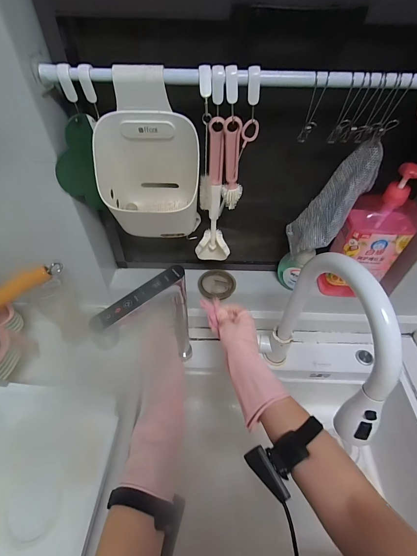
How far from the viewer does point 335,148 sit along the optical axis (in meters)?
0.476

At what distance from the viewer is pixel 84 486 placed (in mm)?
468

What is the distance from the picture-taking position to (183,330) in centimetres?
58.5

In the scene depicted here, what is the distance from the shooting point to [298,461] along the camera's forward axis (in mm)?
357

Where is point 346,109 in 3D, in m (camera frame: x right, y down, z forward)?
(0.189, -0.228, 0.403)

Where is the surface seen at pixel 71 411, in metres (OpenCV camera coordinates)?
(-0.253, 0.249, 0.518)

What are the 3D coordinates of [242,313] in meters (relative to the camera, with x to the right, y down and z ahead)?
(0.063, 0.067, 0.524)

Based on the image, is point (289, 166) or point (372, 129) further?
point (289, 166)

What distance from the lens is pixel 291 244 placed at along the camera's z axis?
59.2 centimetres

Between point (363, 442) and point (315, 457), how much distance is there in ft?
0.230

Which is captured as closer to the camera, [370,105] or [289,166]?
[370,105]

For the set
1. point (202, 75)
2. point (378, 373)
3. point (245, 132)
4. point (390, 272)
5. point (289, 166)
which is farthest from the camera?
point (390, 272)

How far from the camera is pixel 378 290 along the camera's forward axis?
0.315m

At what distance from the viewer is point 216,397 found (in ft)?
2.461

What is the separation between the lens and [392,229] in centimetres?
50.9

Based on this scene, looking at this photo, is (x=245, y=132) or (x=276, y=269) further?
(x=276, y=269)

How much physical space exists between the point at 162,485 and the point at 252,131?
19.62 inches

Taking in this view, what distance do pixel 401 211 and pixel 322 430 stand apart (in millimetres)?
397

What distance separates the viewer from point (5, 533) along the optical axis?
0.434m

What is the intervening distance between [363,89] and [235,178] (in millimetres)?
193

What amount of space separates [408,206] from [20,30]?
1.989 ft

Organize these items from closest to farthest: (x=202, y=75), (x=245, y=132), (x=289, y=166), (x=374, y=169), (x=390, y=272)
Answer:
(x=202, y=75)
(x=245, y=132)
(x=374, y=169)
(x=289, y=166)
(x=390, y=272)

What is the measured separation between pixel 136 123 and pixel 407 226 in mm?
469
